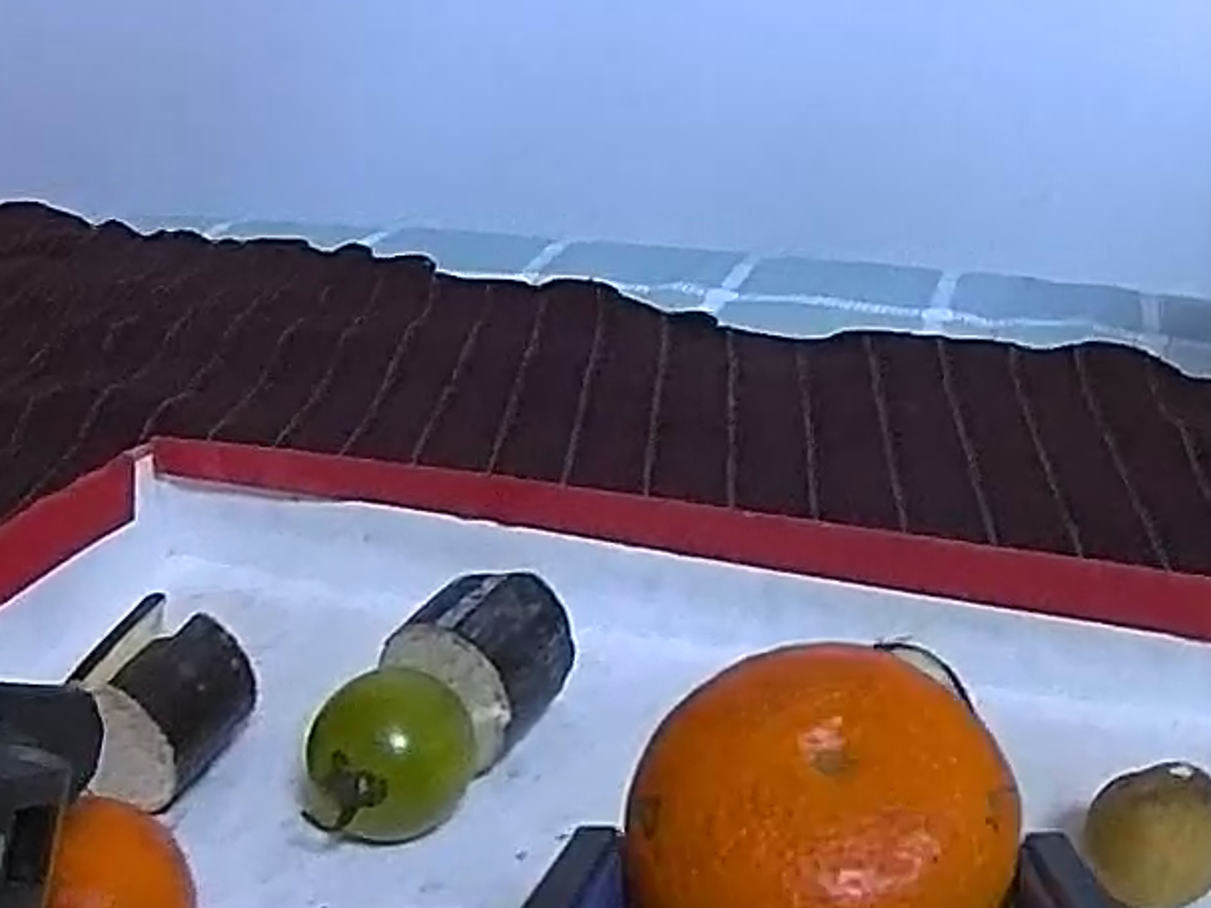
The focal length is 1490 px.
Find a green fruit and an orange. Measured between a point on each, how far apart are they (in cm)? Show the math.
Green fruit: at (392, 741), depth ≈ 26.8 cm
Orange: at (824, 813), depth ≈ 12.7 cm
Offset across the image ≈ 8.3 cm
Depth offset = 26.8 - 12.7 = 14.1 cm
Straight-line distance = sqrt(offset across the image^2 + depth offset^2) = sqrt(8.3^2 + 14.1^2) = 16.4 cm
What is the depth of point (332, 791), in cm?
26.7
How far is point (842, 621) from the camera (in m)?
0.338
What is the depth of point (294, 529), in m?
0.360
